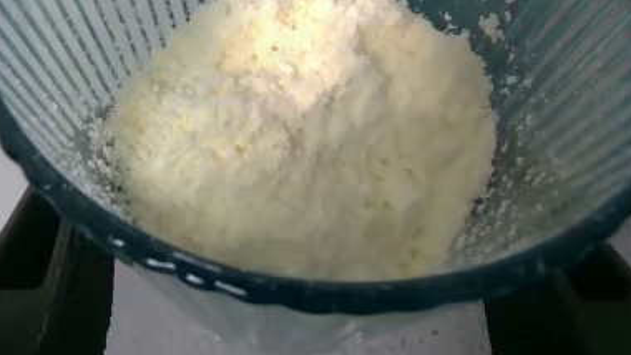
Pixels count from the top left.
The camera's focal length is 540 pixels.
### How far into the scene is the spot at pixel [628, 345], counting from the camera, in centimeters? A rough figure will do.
8 cm

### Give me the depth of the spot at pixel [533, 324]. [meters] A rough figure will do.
0.09 m

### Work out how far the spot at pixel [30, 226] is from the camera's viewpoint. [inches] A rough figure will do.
3 in

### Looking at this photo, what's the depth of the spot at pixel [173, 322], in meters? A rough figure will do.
0.45 m

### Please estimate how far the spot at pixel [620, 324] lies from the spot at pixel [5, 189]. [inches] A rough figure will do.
19 in

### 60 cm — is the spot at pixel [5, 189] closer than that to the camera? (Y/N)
Y

